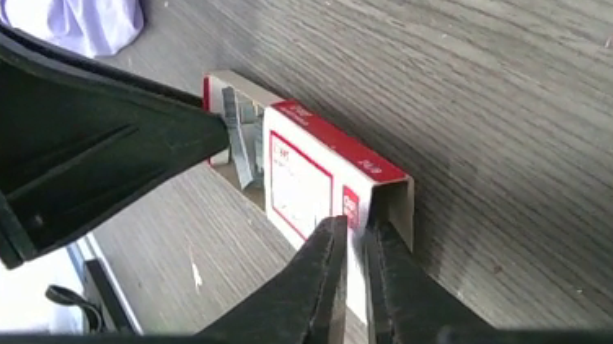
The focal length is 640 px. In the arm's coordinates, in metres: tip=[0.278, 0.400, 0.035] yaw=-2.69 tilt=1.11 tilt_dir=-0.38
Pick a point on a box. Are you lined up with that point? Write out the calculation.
Box: pixel (287, 158)
Going straight down, the gripper lands at: (359, 233)
Offset right in the image ~ -0.040 m
Offset up in the image ~ 0.012 m
Image right, in the arm's axes = (cos(yaw), sin(yaw)) = (cos(-2.69), sin(-2.69)) = (-0.900, -0.436)
Image up, in the arm's axes = (-sin(yaw), cos(yaw)) = (0.436, -0.900)
Move = offset right * image right + offset up * image up = -0.040 * (-0.900, -0.436) + 0.012 * (0.436, -0.900) = (0.041, 0.007) m
Target = tip + move = (0.278, 0.400) + (0.041, 0.007) = (0.319, 0.407) m
Length of the move = sqrt(0.041**2 + 0.007**2) = 0.042 m
Lined up (within 0.02 m)? 0.042 >= 0.02, so no
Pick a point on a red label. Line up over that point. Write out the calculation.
Red label: pixel (346, 145)
Going straight down, the gripper lands at: (359, 233)
Offset right in the image ~ -0.017 m
Offset up in the image ~ 0.018 m
Image right, in the arm's axes = (cos(yaw), sin(yaw)) = (cos(-2.69), sin(-2.69)) = (-0.900, -0.436)
Image up, in the arm's axes = (-sin(yaw), cos(yaw)) = (0.436, -0.900)
Move = offset right * image right + offset up * image up = -0.017 * (-0.900, -0.436) + 0.018 * (0.436, -0.900) = (0.023, -0.009) m
Target = tip + move = (0.278, 0.400) + (0.023, -0.009) = (0.301, 0.391) m
Length of the move = sqrt(0.023**2 + (-0.009)**2) = 0.025 m
Lined up before the move (within 0.02 m)? 0.025 >= 0.02, so no
